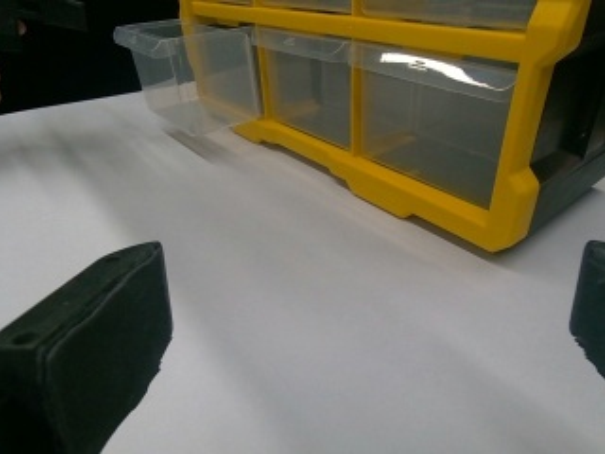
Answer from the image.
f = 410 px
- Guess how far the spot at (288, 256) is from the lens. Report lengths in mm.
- That's 251 millimeters.
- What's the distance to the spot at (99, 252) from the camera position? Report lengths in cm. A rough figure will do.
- It's roughly 26 centimeters from the lens.
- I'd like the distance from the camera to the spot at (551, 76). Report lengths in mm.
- Around 178 millimeters.
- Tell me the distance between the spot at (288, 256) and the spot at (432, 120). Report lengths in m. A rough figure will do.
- Close to 0.12 meters.
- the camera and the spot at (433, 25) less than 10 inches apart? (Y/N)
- Y
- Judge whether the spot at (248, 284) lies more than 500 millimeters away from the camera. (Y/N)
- N
